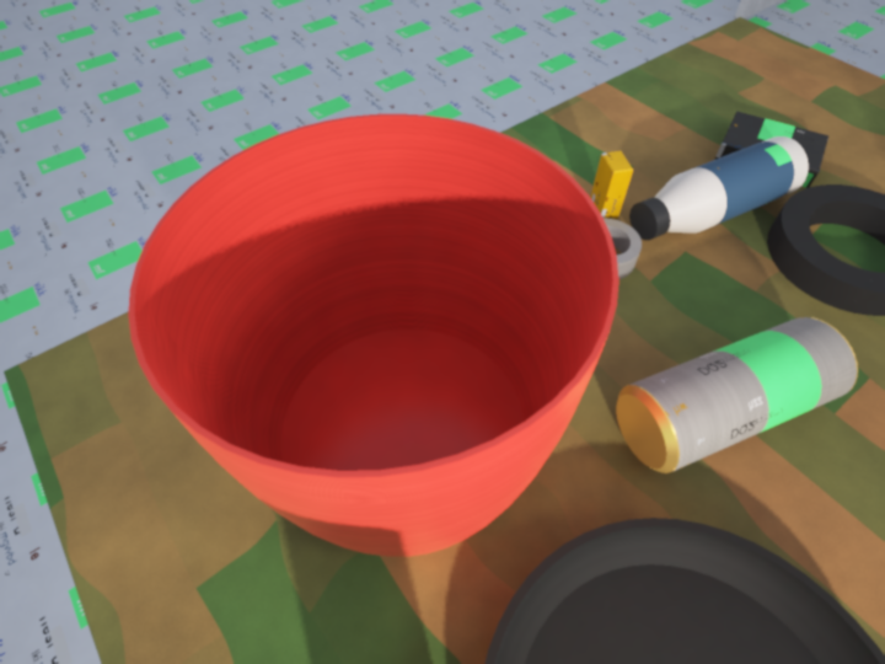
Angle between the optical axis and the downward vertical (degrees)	36
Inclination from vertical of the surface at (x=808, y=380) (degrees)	51
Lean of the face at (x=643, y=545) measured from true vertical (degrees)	43
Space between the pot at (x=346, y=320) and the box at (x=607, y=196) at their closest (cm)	14
